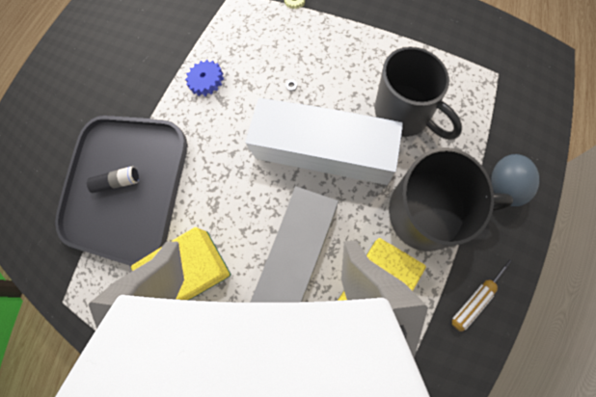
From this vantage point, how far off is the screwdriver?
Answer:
About 29.3 centimeters.
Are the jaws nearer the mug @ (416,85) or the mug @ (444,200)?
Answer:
Looks like the mug @ (444,200).
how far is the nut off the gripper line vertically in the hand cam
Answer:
Target offset 7.9 centimeters up.
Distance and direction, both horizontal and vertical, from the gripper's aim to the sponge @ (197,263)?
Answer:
I'd say 7.3 centimeters left and 9.1 centimeters down.
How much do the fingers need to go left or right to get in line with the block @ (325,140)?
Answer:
Approximately 5.5 centimeters right.
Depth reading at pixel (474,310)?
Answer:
The camera is 29.0 centimeters from pixel (474,310).
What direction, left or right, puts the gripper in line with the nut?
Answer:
Pretty sure it's right.
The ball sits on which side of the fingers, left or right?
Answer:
I'd say right.
